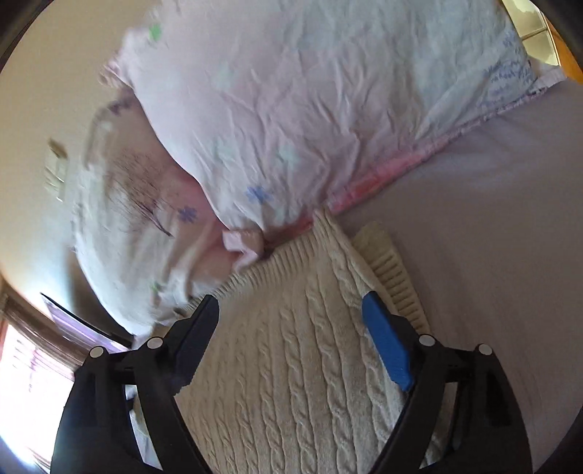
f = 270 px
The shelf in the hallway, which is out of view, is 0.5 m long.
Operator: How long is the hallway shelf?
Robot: The hallway shelf is 0.5 m long.
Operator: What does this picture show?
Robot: A cable-knit garment lies on a bed in front of floral pillows, with black gripper fingers at the bottom edge of the view.
Operator: What depth would a depth sensor at the camera report for the spot at pixel column 473, row 222? Measure in millimetres. Answer in JSON.
Robot: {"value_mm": 133}
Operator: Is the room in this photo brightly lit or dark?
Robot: It is fairly brightly lit, with soft, even light.
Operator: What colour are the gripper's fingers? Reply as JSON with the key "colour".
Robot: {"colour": "black"}
